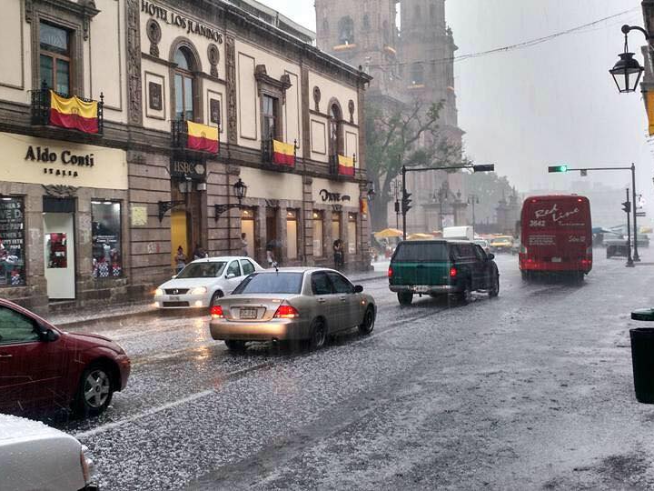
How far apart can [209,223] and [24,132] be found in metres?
9.19

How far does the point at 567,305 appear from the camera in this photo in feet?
66.4

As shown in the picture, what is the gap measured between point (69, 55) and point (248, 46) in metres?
10.5

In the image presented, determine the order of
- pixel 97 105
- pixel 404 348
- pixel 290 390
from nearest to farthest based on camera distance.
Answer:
pixel 290 390
pixel 404 348
pixel 97 105

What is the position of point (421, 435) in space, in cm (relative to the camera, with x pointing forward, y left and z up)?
(705, -91, -185)

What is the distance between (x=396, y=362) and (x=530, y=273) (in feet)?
67.1

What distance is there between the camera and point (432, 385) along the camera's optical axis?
944 cm

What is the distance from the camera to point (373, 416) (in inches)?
307

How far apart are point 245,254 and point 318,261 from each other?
7.69m

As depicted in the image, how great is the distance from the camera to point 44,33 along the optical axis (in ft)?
73.7

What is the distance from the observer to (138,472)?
5.99m

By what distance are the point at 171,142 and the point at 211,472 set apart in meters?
22.4

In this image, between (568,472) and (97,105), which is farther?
(97,105)

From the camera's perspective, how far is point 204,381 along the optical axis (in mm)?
9959

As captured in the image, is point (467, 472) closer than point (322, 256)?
Yes

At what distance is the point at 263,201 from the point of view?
110ft

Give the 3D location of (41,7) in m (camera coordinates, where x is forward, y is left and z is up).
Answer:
(22.08, 8.58, 7.14)

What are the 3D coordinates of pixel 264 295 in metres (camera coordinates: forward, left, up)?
(12.37, 1.05, -0.84)

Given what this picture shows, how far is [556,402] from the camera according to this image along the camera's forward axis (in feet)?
27.6

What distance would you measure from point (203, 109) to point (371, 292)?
991cm

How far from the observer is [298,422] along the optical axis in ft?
25.0

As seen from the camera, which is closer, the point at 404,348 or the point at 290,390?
the point at 290,390

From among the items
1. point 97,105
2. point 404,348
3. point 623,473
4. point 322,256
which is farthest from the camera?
point 322,256
